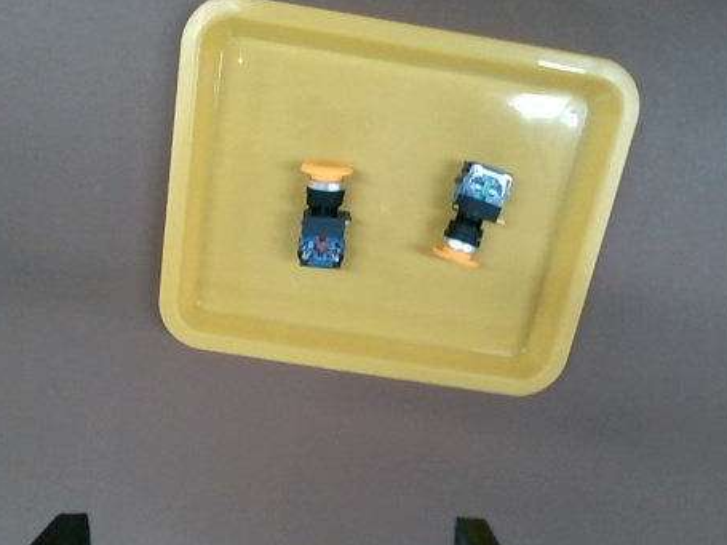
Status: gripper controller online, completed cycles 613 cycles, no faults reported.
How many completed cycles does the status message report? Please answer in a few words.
613 cycles

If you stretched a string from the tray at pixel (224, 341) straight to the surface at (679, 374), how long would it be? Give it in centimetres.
About 39.4 centimetres

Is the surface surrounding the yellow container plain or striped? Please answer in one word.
Plain

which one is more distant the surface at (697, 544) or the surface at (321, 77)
The surface at (697, 544)

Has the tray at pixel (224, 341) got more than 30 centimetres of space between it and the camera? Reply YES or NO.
YES

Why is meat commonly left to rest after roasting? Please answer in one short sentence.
Resting allows the meat to retain more of its juices when it is carved.

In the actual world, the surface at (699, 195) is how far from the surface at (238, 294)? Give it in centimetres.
About 38.0 centimetres

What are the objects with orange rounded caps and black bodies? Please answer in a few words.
Push-button switches

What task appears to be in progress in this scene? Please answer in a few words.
Picking or placing switch components

